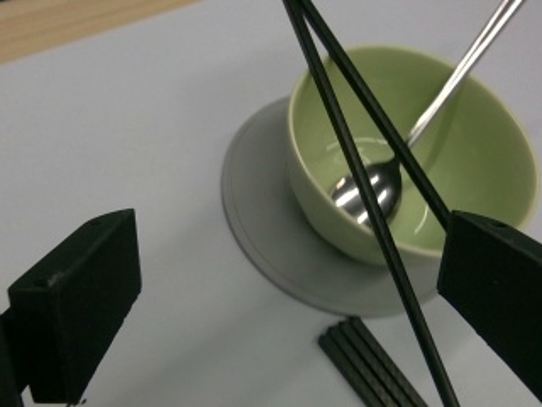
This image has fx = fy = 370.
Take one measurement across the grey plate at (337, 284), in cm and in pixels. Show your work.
Actual size ~ 13.0 cm
Edges: (239, 132), (347, 314)
Size in the image = sqrt((347 - 239)**2 + (314 - 132)**2) = 212 px
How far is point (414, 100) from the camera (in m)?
0.22
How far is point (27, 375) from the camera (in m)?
0.06
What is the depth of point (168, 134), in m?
0.24
